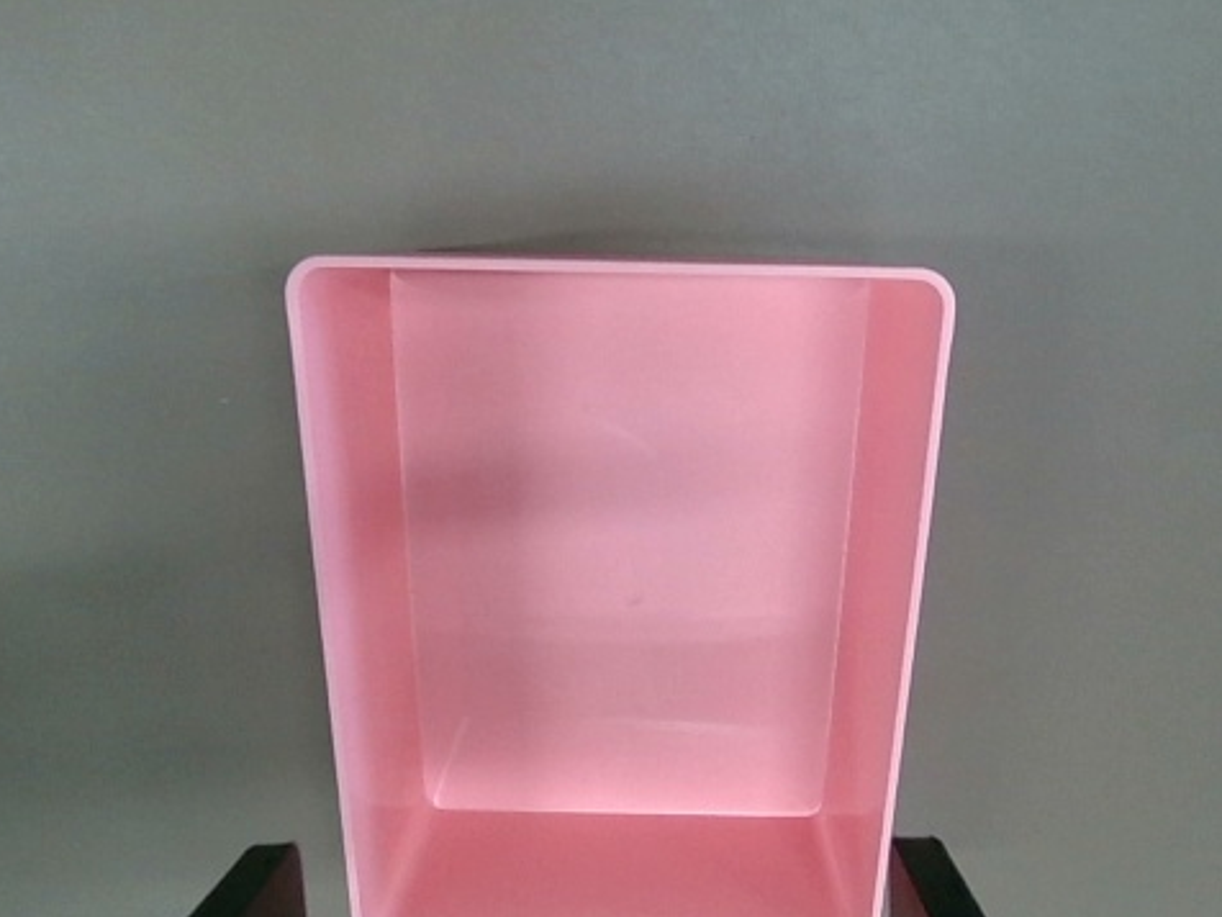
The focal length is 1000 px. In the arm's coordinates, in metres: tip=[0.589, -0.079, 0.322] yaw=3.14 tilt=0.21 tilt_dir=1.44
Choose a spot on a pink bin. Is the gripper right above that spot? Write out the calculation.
Pink bin: pixel (337, 622)
Spot straight below the gripper: (650, 402)
Gap right in the picture ≈ -0.128 m
Gap up in the picture ≈ -0.070 m
Picture right, in the arm's axes = (cos(yaw), sin(yaw)) = (cos(3.14), sin(3.14)) = (-1.000, 0.002)
Picture up, in the arm's axes = (-sin(yaw), cos(yaw)) = (-0.002, -1.000)
Move = gap right × picture right + gap up × picture up = -0.128 × (-1.000, 0.002) + (-0.070) × (-0.002, -1.000) = (0.128, 0.070) m
New position = tip + move = (0.589, -0.079) + (0.128, 0.070) = (0.717, -0.009) m
Length of the move = √(0.128² + 0.070²) = 0.146 m
Lined up (within 0.02 m)? 0.146 ≥ 0.02, so no
